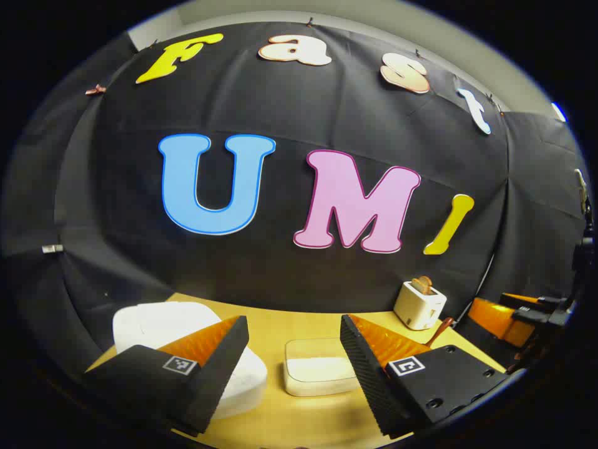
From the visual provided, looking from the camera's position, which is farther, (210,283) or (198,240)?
(210,283)

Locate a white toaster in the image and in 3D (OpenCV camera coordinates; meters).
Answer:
(419,304), at (0.430, 0.315, 0.563)

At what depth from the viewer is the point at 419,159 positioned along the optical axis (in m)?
0.509

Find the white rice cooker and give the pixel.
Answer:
(165,322)

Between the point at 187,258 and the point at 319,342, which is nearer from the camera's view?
the point at 319,342

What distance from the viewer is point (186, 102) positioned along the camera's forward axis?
406mm

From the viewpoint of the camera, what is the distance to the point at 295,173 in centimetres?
51.0

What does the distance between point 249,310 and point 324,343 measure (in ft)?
1.160

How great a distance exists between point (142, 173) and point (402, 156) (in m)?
0.786

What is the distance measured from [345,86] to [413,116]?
0.767ft

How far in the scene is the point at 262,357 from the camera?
1.406ft

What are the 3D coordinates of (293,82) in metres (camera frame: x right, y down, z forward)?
(-0.013, -0.449, 0.424)

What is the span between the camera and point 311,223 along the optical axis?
0.559m

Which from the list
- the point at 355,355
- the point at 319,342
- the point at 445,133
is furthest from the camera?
the point at 445,133

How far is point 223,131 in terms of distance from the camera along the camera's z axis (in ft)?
1.483

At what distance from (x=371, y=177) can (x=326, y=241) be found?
0.250 meters

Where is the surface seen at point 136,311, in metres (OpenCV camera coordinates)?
(-0.369, 0.220, 0.299)

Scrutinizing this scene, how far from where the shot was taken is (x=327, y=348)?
1.408ft

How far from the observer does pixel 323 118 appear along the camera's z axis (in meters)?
0.465
